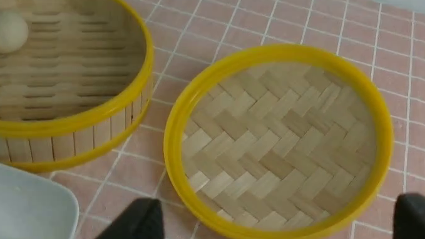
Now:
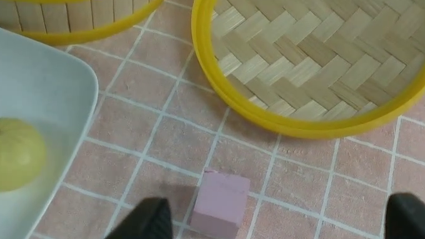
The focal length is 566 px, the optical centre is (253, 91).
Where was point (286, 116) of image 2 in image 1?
[251, 226]
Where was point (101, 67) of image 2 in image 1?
[81, 191]
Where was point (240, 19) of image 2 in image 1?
[207, 140]
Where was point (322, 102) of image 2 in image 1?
[282, 212]
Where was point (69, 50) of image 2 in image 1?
[53, 177]
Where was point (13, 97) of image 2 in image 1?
[1, 224]
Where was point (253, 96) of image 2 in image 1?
[221, 209]
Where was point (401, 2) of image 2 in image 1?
[347, 120]
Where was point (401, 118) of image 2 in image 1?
[355, 223]
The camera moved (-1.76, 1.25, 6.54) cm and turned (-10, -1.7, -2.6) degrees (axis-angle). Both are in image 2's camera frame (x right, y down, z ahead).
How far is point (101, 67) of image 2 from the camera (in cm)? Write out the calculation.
Match in image 1: (81, 191)
Lens distortion: small
With the camera's turn undone = (81, 191) rotated by (10, 1.7, 2.6) degrees = (99, 83)
Shift in y = 83 - 67 = 16 px
Pixels from centre = 83 - 91 = -8 px
Depth = (focal length × move down - pixels from centre × move ahead) / shift = (566 × 1.25 - (-8) × 6.54) / 16 = (707.5 - (-52.32)) / 16 = 759.82 / 16 = 47.5 cm
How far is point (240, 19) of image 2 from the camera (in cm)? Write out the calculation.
Match in image 1: (207, 140)
Lens distortion: small
With the camera's turn undone = (207, 140) rotated by (10, 1.7, 2.6) degrees = (224, 39)
Shift in y = 39 - 19 = 20 px
Pixels from centre = 39 - 91 = -52 px
Depth = (focal length × move down - pixels from centre × move ahead) / shift = (566 × 1.25 - (-52) × 6.54) / 20 = (707.5 - (-340.08)) / 20 = 1047.58 / 20 = 52.4 cm
